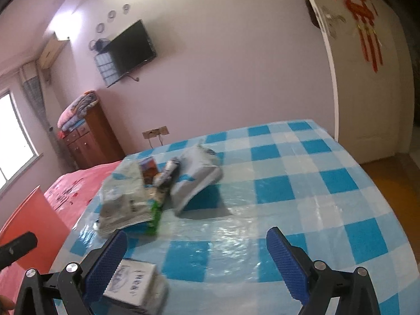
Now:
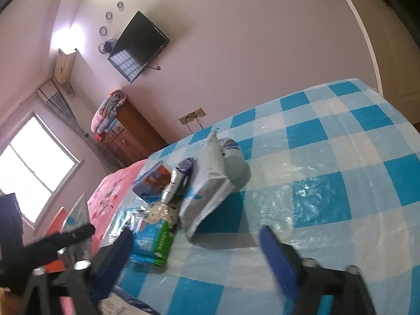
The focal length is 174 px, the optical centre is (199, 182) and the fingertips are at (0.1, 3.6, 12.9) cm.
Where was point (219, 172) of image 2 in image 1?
[210, 163]
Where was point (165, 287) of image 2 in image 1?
[158, 249]
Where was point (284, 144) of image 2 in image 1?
[248, 157]
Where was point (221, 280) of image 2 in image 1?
[208, 238]
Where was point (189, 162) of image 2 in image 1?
[177, 159]
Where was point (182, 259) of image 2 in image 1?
[171, 228]
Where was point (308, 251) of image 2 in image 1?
[267, 216]
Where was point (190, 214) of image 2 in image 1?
[183, 192]
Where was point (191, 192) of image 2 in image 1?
[185, 176]
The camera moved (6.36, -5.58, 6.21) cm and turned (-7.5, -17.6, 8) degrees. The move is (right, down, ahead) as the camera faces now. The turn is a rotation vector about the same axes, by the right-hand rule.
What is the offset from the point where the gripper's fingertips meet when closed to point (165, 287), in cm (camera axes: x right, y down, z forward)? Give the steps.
Same point in image 1: (158, 249)
Lens distortion: too large to triangulate
Depth by eye ≈ 17.2 cm
Right of the camera ≈ -3.9 cm
Down from the camera ≈ 12.2 cm
From the fingertips = (right, down, depth) - fingertips = (-3.9, 12.2, 17.2) - (0.1, 3.6, 12.9) = (-4.0, 8.6, 4.3) cm
Between the fingers? no
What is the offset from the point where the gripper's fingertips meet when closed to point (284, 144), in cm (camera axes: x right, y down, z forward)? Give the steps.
Same point in image 1: (248, 157)
Lens distortion: too large to triangulate
Depth by eye ≈ 21.5 cm
Right of the camera ≈ 11.8 cm
Down from the camera ≈ -5.3 cm
From the fingertips = (right, down, depth) - fingertips = (11.8, -5.3, 21.5) - (0.1, 3.6, 12.9) = (11.7, -8.9, 8.6) cm
Between the fingers? no
